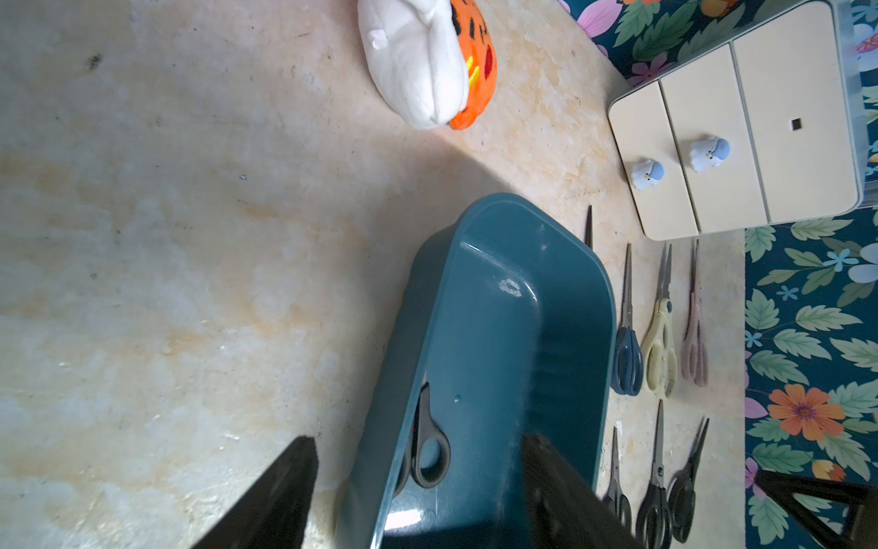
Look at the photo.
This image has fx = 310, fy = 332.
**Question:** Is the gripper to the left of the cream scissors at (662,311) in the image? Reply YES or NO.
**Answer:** YES.

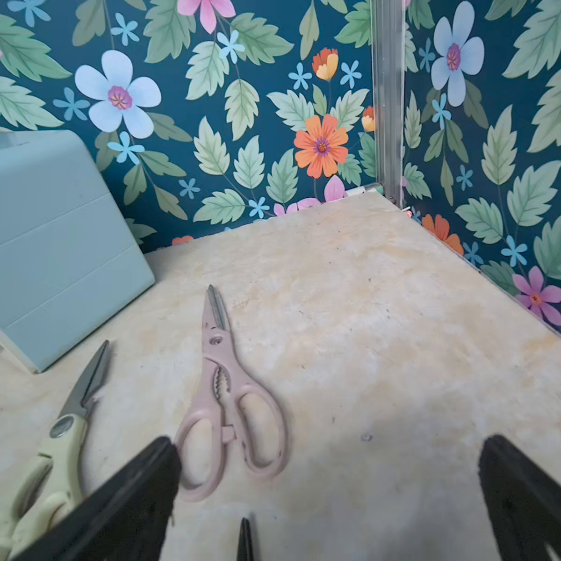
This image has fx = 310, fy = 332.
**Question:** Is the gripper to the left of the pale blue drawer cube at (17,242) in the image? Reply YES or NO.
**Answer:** NO.

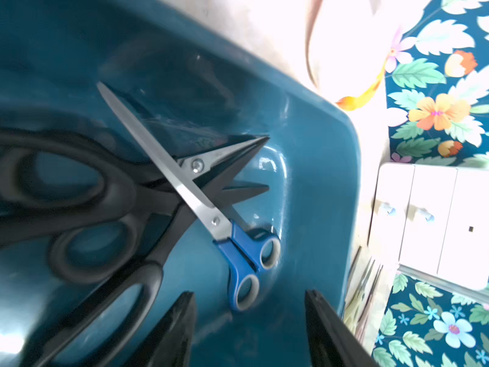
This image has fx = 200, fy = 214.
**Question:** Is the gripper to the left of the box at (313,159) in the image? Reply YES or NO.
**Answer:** YES.

